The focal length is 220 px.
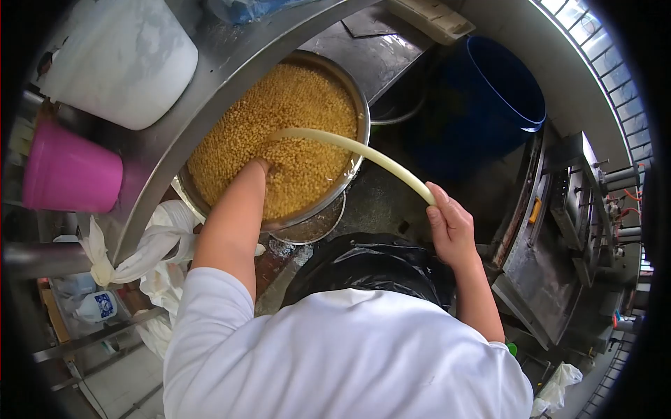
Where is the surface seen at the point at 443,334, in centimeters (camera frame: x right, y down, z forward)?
(13.5, 14.6, 20.3)

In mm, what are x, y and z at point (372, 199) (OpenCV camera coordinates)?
(279, -92, 1432)

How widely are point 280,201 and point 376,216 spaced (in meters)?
1.05

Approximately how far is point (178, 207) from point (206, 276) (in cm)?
126.9

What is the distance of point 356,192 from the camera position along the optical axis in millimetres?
1447

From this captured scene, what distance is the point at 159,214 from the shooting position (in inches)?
39.07

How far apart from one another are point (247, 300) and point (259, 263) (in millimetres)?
1156

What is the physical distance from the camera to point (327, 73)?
0.47m

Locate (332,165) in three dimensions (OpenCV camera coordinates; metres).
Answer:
(0.004, -0.105, 0.464)

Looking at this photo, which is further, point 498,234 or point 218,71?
point 498,234

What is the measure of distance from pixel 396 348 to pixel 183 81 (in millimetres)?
356

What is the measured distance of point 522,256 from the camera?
0.60 meters

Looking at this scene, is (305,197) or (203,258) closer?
(203,258)

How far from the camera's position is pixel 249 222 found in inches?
13.49

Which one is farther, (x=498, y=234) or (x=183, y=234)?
(x=498, y=234)

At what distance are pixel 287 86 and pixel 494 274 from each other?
0.90m

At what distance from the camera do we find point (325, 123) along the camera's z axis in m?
0.47

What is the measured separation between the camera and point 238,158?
44.9 centimetres

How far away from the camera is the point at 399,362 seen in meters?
0.17

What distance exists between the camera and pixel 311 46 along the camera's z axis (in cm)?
64.6

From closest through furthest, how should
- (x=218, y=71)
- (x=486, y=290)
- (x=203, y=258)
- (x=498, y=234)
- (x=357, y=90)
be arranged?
(x=218, y=71) < (x=203, y=258) < (x=486, y=290) < (x=357, y=90) < (x=498, y=234)

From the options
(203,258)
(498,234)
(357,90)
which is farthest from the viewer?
(498,234)

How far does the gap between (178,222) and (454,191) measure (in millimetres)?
1687
